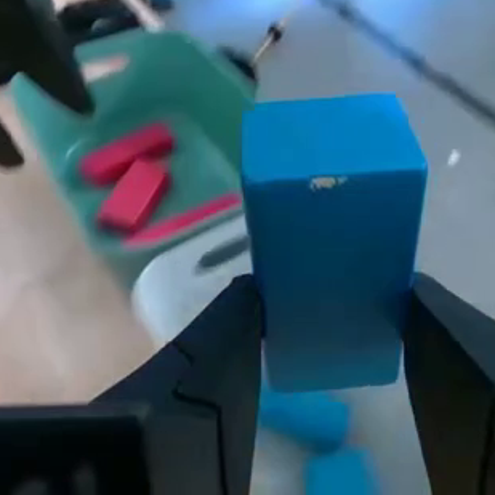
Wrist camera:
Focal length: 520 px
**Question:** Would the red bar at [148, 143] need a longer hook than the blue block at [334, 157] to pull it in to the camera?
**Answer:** yes

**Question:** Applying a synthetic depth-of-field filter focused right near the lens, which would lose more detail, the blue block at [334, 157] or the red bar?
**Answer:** the red bar

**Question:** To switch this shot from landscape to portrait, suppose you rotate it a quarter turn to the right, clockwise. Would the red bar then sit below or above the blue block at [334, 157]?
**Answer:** above

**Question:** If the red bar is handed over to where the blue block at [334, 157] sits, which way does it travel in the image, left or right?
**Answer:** right

